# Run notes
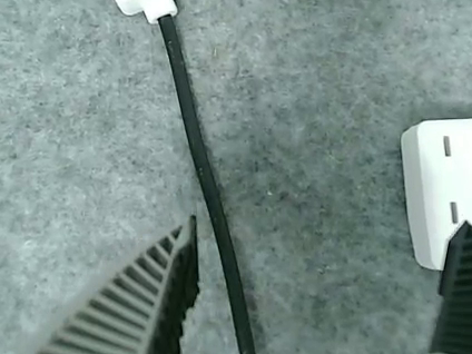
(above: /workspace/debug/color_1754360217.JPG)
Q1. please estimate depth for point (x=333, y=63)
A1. approx. 183 mm

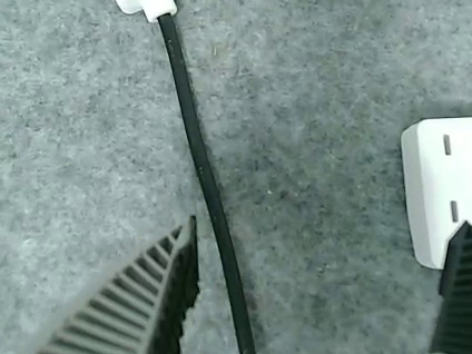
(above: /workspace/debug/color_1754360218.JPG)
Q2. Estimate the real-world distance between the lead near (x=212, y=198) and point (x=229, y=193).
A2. approx. 8 mm

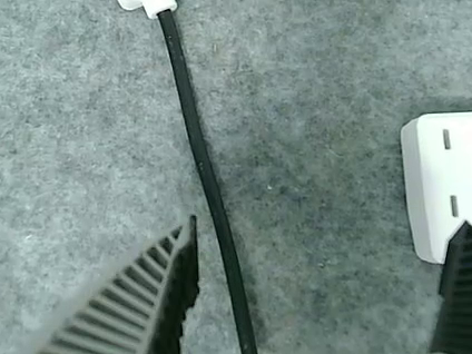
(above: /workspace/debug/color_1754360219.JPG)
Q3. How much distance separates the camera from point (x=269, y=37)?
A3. approx. 183 mm

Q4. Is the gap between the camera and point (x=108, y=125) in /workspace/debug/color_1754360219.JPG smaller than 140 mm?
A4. no

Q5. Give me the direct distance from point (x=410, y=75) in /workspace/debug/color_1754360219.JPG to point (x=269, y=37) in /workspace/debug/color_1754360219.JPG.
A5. approx. 54 mm

